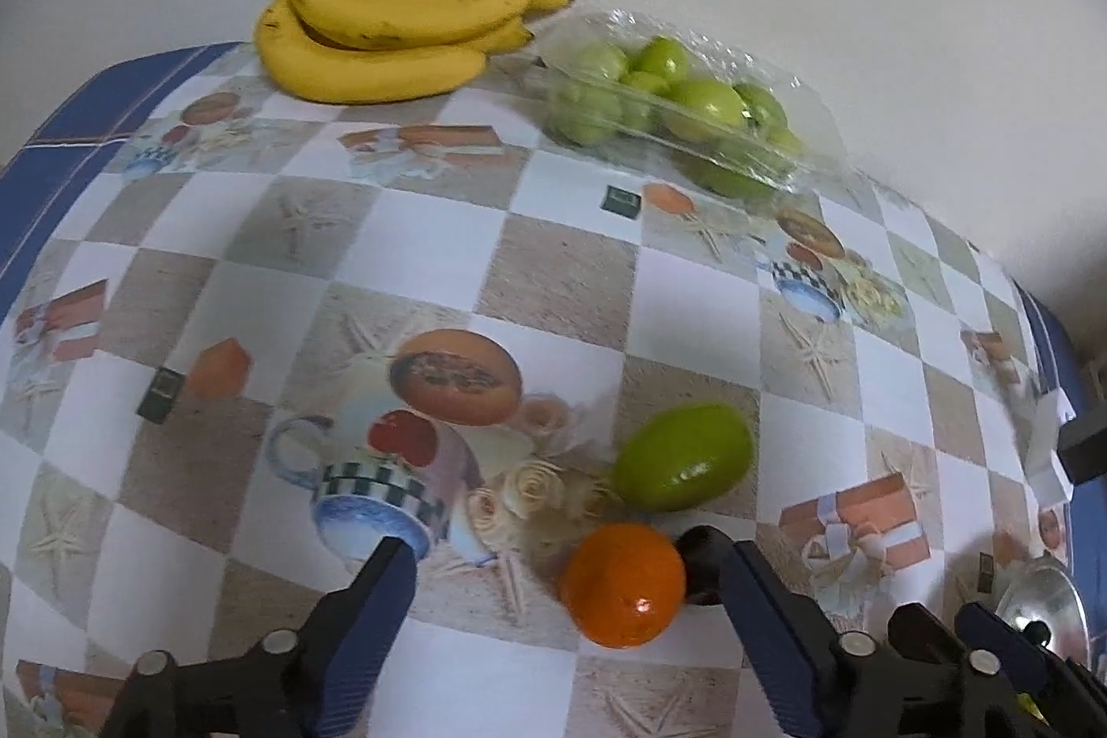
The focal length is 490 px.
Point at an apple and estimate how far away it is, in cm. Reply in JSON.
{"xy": [711, 100], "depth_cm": 22.9}
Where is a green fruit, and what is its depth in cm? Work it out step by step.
Location: (689, 453)
Edges: (661, 413), (700, 502)
Span in the image = √((700 − 661)² + (502 − 413)²) = 97 px
Actual span ≈ 3.4 cm
Depth = focal length × actual span ÷ span in the image = 490 × 3.4 ÷ 97 = 17.2 cm
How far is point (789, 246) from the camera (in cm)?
25.8
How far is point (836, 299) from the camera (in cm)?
24.7
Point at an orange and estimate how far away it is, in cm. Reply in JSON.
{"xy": [623, 585], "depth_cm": 13.2}
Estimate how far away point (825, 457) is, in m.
0.204
